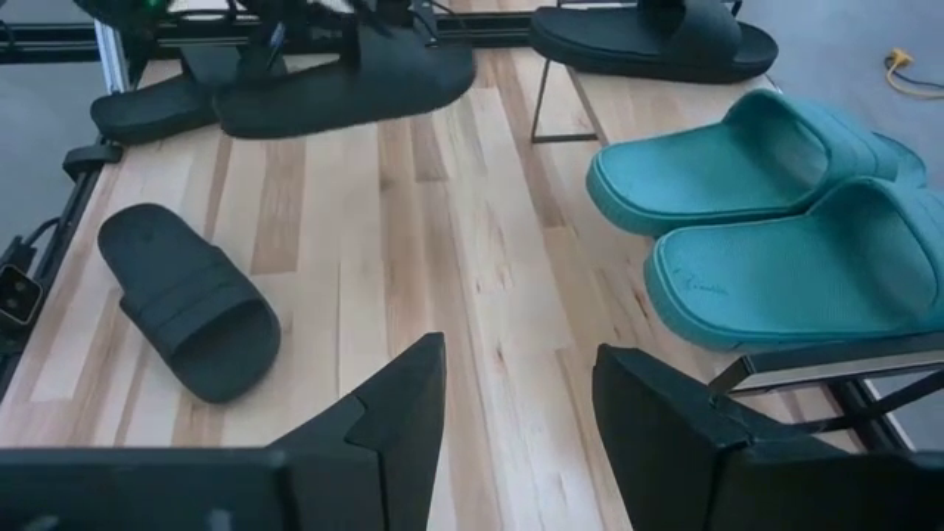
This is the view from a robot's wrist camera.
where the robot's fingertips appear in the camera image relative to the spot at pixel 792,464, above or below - above
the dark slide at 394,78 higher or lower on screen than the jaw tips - higher
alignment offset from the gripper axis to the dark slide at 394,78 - 67 mm to the left and 61 mm up
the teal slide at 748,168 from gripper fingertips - 326 mm
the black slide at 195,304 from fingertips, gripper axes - 243 mm to the left, 113 mm down and 264 mm forward
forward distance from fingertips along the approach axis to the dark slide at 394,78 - 264 mm
